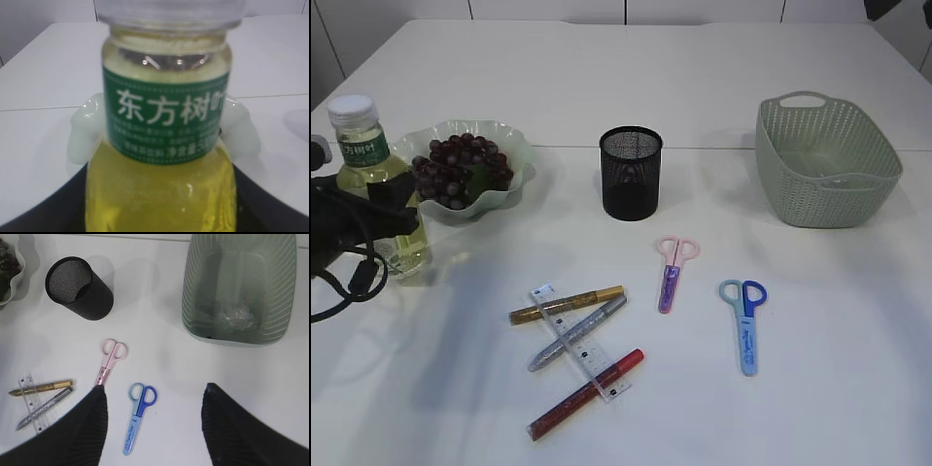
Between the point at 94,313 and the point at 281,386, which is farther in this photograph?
the point at 94,313

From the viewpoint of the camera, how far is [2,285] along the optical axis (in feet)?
1.63

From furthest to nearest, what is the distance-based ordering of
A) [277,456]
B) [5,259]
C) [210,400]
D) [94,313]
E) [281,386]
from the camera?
[5,259] → [94,313] → [281,386] → [210,400] → [277,456]

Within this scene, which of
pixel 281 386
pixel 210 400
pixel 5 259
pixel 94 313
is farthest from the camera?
pixel 5 259

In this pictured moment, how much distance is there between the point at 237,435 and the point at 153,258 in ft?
1.48

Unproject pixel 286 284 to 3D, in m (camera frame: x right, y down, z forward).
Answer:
(0.198, -0.085, 0.359)

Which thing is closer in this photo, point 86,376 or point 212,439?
point 212,439

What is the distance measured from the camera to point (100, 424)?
0.10 meters

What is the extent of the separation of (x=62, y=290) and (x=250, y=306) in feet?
1.12

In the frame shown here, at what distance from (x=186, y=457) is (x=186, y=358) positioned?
0.17 meters

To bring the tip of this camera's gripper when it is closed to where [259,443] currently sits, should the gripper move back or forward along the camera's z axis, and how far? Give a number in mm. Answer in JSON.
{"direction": "back", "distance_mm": 52}

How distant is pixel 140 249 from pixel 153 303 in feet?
0.40

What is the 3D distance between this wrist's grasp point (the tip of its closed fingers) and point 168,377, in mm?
314

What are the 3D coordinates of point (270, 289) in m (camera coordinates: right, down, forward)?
(0.200, -0.089, 0.414)

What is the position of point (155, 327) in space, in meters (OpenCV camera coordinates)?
(0.000, -0.024, 0.453)

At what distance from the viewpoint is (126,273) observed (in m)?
0.49

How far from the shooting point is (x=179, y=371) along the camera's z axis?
0.43 m

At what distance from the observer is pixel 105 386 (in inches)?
17.69

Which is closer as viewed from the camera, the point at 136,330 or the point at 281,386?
the point at 281,386

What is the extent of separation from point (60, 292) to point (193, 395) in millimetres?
300

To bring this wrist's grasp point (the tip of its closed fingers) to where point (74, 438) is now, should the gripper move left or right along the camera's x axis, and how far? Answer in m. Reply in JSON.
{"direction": "left", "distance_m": 0.024}

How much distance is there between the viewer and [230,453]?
0.272 ft

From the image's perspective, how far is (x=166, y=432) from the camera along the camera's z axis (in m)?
0.41

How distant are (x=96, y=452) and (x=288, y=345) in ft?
1.29

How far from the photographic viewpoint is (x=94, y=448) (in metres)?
0.10

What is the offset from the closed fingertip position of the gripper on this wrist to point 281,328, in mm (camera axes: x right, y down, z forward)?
(178, -42, 215)

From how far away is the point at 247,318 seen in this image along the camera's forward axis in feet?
1.26
